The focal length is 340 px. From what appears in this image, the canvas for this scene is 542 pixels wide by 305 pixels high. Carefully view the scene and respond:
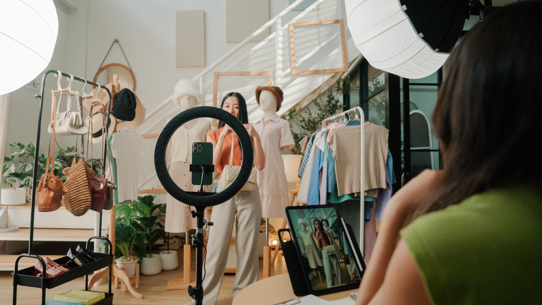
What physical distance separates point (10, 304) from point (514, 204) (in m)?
3.46

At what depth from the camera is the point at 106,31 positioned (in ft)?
19.2

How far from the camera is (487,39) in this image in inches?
14.9

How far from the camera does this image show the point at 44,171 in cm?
441

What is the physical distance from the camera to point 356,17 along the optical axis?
114cm

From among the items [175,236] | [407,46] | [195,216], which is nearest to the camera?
[195,216]

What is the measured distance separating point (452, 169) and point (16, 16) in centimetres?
174

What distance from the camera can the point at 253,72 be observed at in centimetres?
401

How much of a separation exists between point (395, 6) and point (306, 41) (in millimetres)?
3386

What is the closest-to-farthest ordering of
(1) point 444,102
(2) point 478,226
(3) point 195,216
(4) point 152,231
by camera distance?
1. (2) point 478,226
2. (1) point 444,102
3. (3) point 195,216
4. (4) point 152,231

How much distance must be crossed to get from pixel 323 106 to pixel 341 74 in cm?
113

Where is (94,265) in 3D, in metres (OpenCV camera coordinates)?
(-1.08, 0.69, 2.09)

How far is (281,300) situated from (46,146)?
17.9 feet

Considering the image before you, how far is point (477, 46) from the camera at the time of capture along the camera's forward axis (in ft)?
1.25

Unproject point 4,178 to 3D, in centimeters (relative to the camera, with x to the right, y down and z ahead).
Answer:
(-322, 32, 412)

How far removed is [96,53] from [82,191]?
15.2 feet

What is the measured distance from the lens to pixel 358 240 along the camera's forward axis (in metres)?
2.70

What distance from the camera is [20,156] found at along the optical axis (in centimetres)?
438

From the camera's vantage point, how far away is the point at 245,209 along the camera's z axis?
2535mm

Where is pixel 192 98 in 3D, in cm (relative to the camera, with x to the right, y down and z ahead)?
(-74, -50, 321)

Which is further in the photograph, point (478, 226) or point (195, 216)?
point (195, 216)

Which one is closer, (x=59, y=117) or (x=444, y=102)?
(x=444, y=102)

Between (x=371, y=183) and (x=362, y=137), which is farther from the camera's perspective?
(x=371, y=183)
